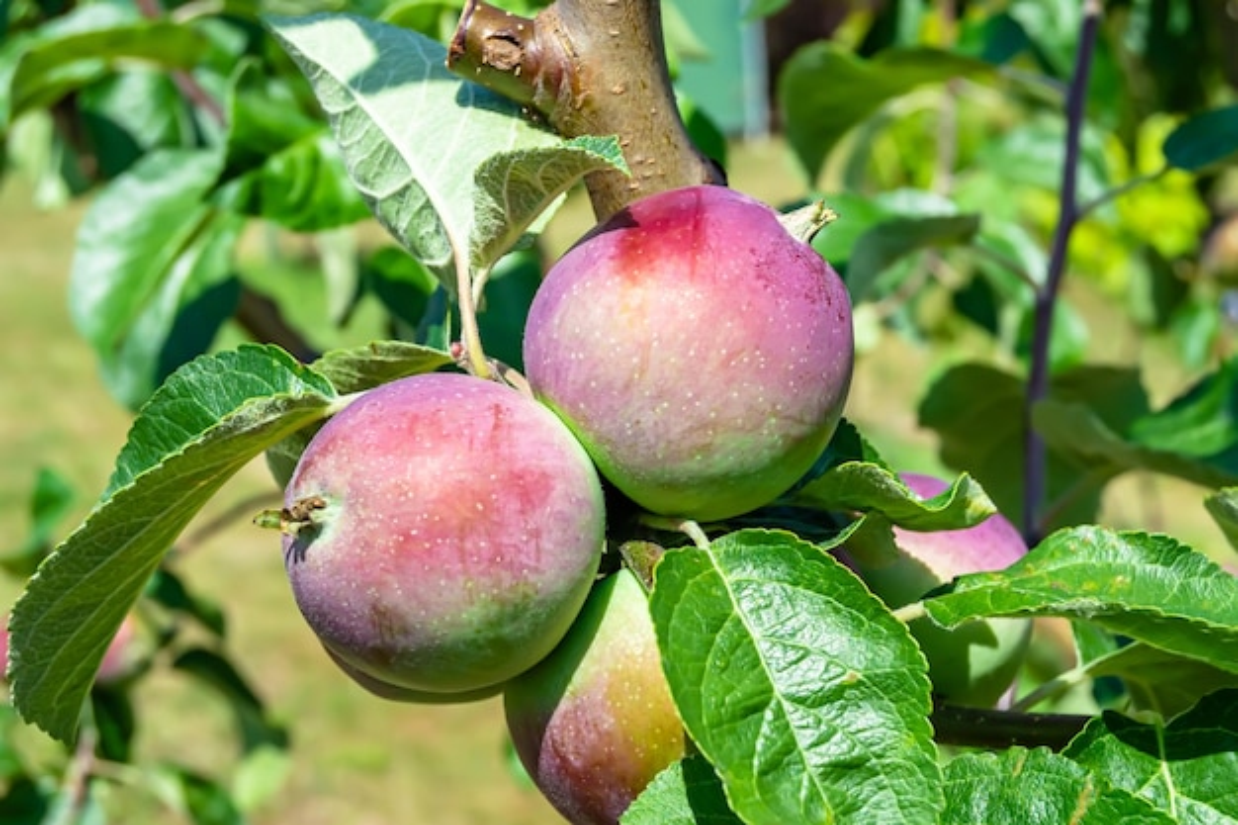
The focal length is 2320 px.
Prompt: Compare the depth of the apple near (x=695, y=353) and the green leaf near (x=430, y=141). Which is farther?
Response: The green leaf

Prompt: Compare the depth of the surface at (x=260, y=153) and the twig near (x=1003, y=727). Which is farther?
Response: The surface at (x=260, y=153)

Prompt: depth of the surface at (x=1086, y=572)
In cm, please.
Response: Around 47.2 cm

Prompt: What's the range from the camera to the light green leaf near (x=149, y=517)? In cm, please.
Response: Around 47.1 cm

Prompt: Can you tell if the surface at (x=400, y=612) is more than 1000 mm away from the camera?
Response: Nope

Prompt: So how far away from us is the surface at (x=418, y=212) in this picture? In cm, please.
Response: Around 52.7 cm

